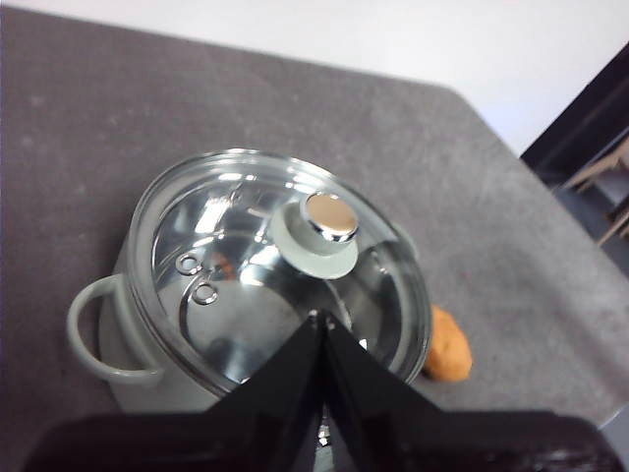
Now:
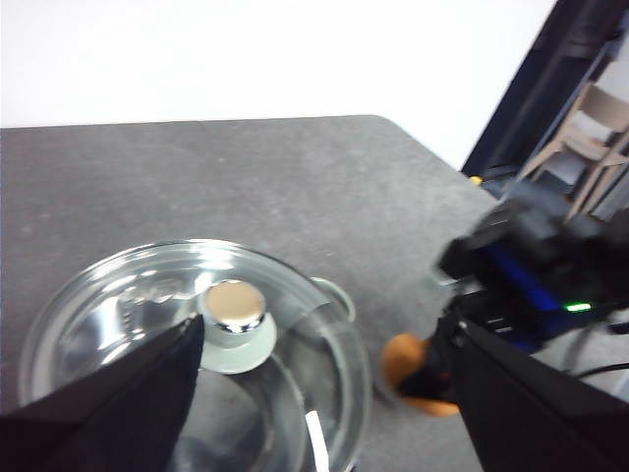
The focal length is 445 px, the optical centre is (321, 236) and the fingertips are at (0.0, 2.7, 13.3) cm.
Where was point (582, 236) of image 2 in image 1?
out of view
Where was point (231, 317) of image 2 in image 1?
[327, 225]
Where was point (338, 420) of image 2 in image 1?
[394, 347]
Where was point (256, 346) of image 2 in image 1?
[338, 260]
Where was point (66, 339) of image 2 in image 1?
[167, 215]
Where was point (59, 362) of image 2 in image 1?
[158, 233]
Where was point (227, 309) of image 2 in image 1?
[324, 217]
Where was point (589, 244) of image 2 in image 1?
out of view
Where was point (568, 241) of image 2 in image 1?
out of view
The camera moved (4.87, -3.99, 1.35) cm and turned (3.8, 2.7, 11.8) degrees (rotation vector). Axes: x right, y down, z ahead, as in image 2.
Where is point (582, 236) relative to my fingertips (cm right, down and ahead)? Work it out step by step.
Match in image 1: out of view, so can't triangulate
Depth ≈ 30.8 cm
Right of the camera ≈ 17.9 cm
Down from the camera ≈ 0.0 cm
Offset = (right, down, depth) - fingertips = (17.9, 0.0, 30.8) - (0.0, 2.7, 13.3) = (17.9, -2.7, 17.5) cm
Between the fingers? no
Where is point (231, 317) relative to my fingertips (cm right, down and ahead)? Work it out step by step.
Match in image 1: (327, 225)
Lens distortion: small
Corrected for the turn = (327, 225) rotated by (-3.8, -2.7, -11.8) degrees = (307, 255)
Disparity in x = 307 - 231 = 76 px
Pixels from centre = 307 - 321 = -14 px
Depth = (focal length * move right - pixels from centre * move ahead) / disparity = (445 * 4.87 - (-14) * 1.35) / 76 = (2167.15 - (-18.9)) / 76 = 2186.05 / 76 = 28.8 cm
Right of the camera = (x - centre x) * depth / focal length = (231 - 321) * 28.8 / 445 = -5.8 cm
Down from the camera = (y - centre y) * depth / focal length = (317 - 236) * 28.8 / 445 = 5.2 cm
Offset = (right, down, depth) - fingertips = (-5.8, 5.2, 28.8) - (0.0, 2.7, 13.3) = (-5.8, 2.5, 15.5) cm
Between the fingers? no
